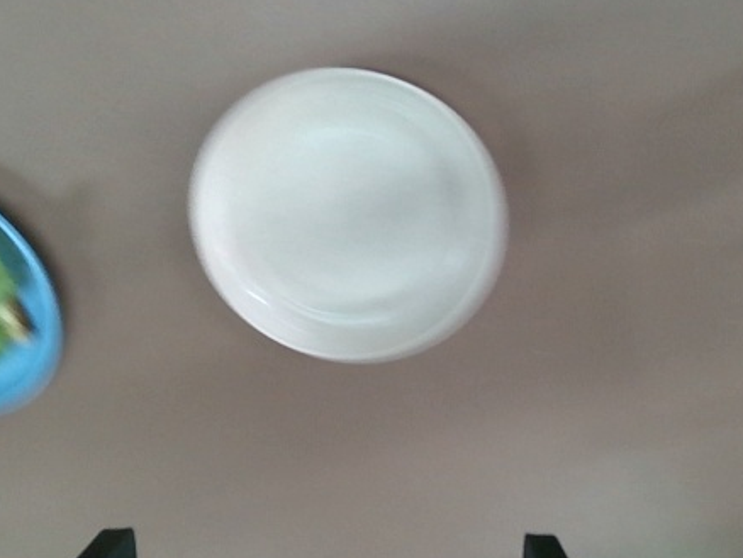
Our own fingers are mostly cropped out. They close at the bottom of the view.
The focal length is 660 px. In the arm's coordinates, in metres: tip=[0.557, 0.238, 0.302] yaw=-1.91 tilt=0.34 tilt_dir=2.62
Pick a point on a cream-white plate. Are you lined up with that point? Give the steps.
Cream-white plate: pixel (350, 211)
Going straight down, the gripper lands at: (385, 197)
Error right in the picture: about -0.024 m
Error up in the picture: about -0.010 m
Picture right, in the arm's axes = (cos(yaw), sin(yaw)) = (cos(-1.91), sin(-1.91)) = (-0.333, -0.943)
Picture up, in the arm's axes = (-sin(yaw), cos(yaw)) = (0.943, -0.333)
Move = error right * picture right + error up * picture up = -0.024 * (-0.333, -0.943) + (-0.010) * (0.943, -0.333) = (-0.001, 0.026) m
Goal = tip + move = (0.557, 0.238) + (-0.001, 0.026) = (0.556, 0.264) m
Length of the move = sqrt((-0.001)^2 + 0.026^2) = 0.026 m
Lined up (within 0.02 m)? 0.026 >= 0.02, so no
